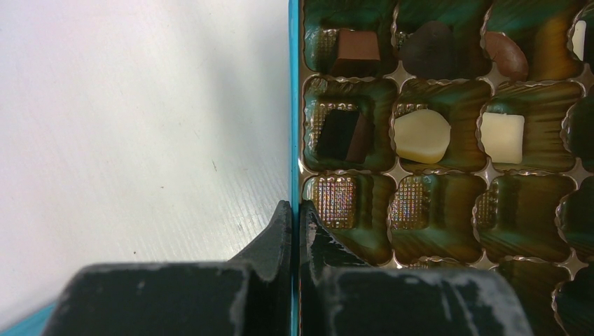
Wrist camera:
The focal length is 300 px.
Prompt: Say the depth of pixel x=382, y=43. Roughly is fine.
Response: Estimated at 18 cm.

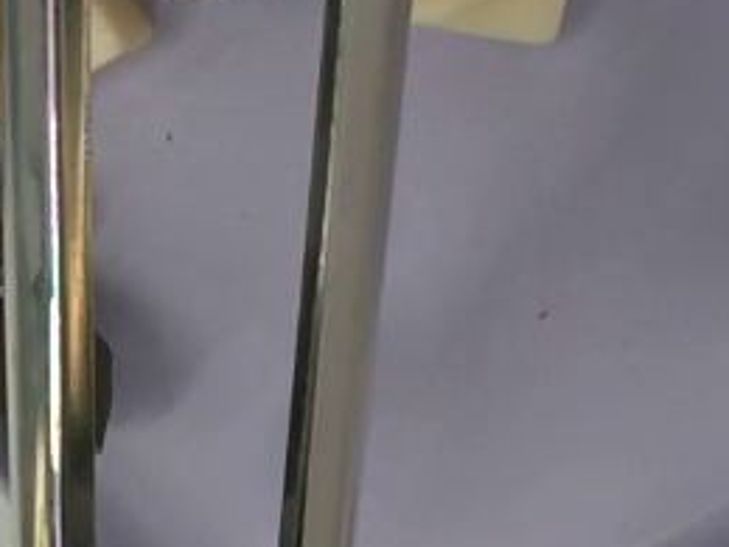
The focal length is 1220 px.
Prompt: Say the depth of pixel x=248, y=497. Roughly is fine.
Response: Estimated at 20 cm.

